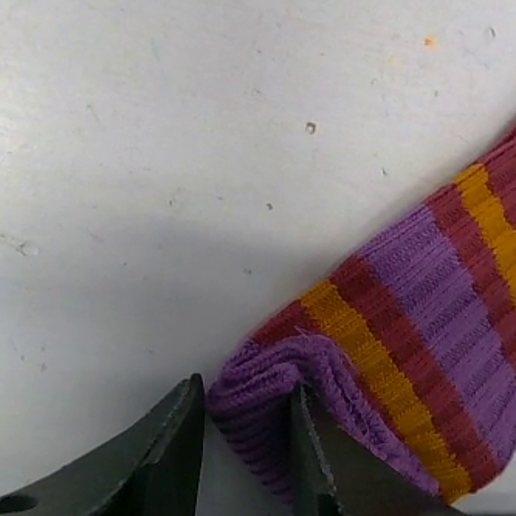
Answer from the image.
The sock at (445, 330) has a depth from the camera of 17.2 centimetres.
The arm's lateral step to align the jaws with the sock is 5.6 centimetres to the right.
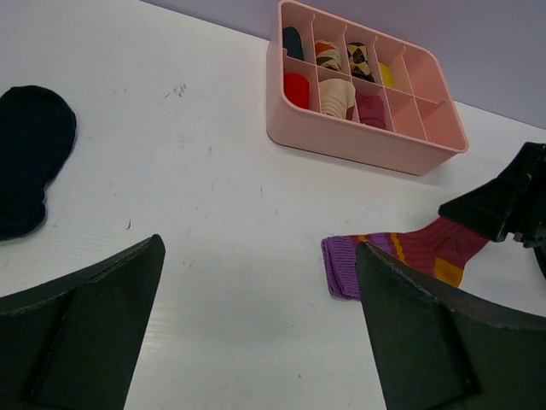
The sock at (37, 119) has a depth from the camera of 36.6 centimetres.
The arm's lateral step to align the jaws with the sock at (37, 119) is 25.7 centimetres to the left.
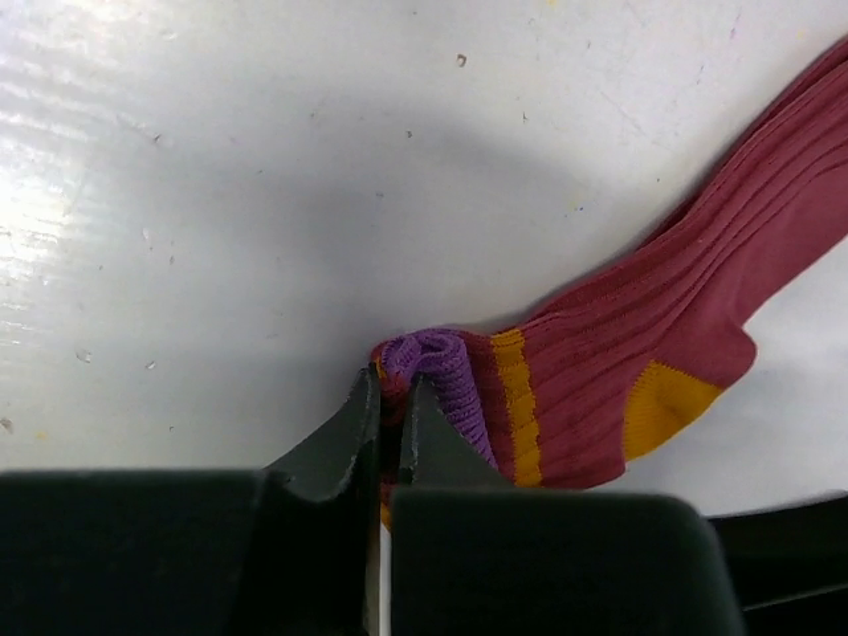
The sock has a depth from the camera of 18.3 centimetres.
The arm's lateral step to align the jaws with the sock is 6.0 centimetres to the right.
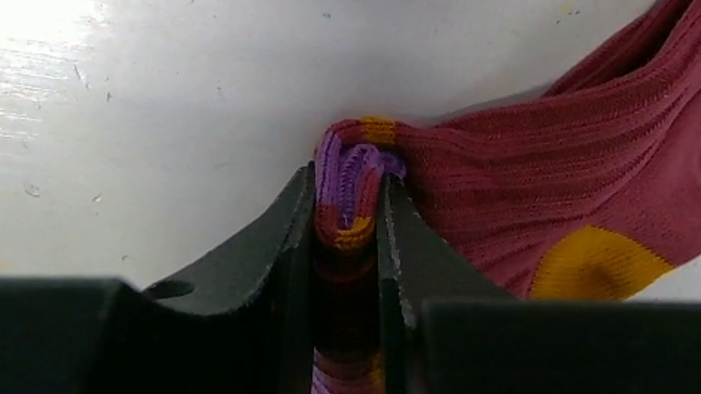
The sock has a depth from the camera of 16.5 centimetres.
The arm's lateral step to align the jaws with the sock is 6.0 centimetres to the right.
